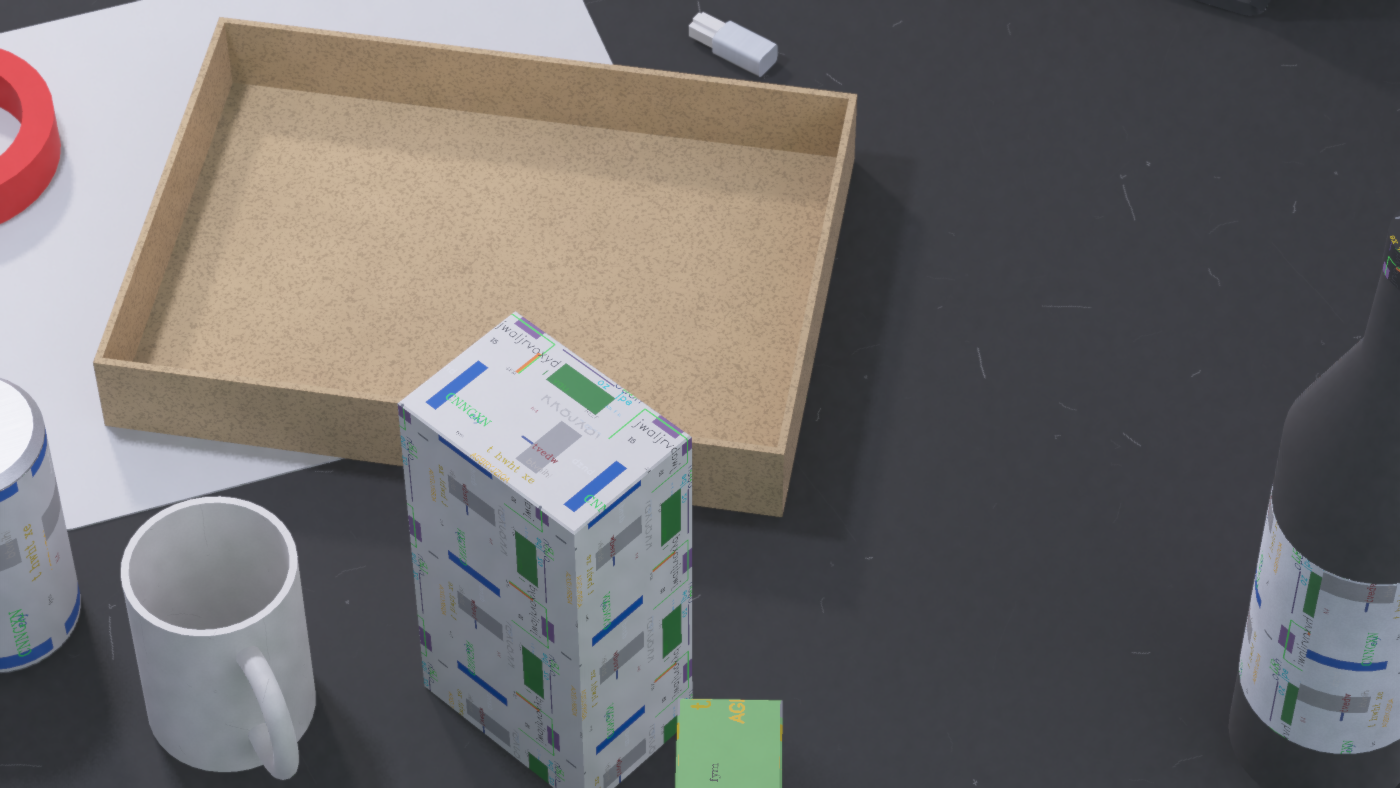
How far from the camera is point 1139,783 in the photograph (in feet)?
4.952

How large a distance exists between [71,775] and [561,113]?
1.353 feet

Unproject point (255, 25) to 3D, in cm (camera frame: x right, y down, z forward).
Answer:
(-20.7, -17.1, 173.1)

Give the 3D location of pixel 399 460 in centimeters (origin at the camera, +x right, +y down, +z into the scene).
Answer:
(-13.0, 2.9, 161.2)

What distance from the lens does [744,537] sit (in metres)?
1.591

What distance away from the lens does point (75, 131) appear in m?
1.745

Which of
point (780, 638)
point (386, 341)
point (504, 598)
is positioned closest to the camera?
point (504, 598)

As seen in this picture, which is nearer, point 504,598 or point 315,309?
point 504,598

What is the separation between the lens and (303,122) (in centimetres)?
174.5

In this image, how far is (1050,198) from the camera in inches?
67.69

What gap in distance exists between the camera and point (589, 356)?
65.02 inches

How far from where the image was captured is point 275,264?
5.535 ft

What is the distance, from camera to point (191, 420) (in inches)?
63.62

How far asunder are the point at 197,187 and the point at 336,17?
5.07 inches

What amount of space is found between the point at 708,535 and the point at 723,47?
0.943 ft

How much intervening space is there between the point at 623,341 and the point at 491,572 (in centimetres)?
25.0
